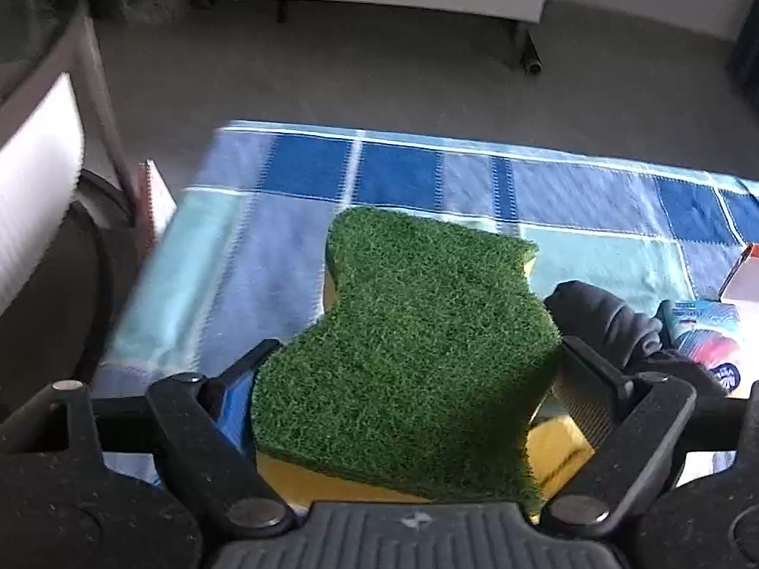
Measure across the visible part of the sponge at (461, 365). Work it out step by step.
Actual size ≈ 5.9 cm
Endpoints: (300, 332), (550, 384)
Apparent size = √((550 - 300)² + (384 - 332)²) = 255 px
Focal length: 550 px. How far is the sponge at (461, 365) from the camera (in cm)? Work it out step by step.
Distance = focal length × actual size / apparent size = 550 × 5.9 / 255 = 12.7 cm
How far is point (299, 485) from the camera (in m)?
0.106
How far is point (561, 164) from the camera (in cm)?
39.4
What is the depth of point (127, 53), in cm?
117.2
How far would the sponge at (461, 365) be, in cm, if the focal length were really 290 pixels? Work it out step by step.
Distance = focal length × actual size / apparent size = 290 × 5.9 / 255 = 6.7 cm
